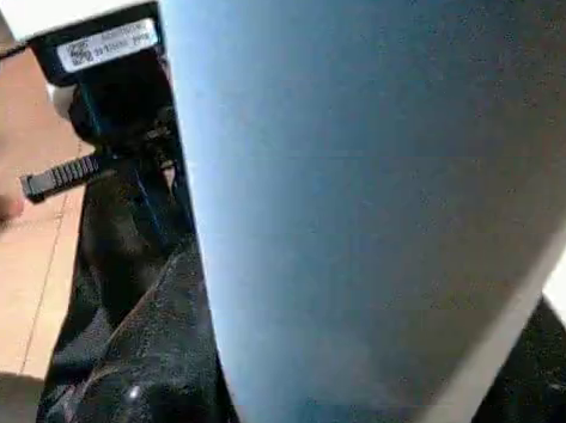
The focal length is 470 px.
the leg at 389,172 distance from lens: 4.6 centimeters
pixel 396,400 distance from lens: 6.5 centimeters
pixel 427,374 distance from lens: 6.2 centimeters
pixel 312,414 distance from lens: 6.8 centimeters
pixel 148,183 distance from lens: 29.6 centimeters
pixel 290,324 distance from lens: 5.9 centimeters
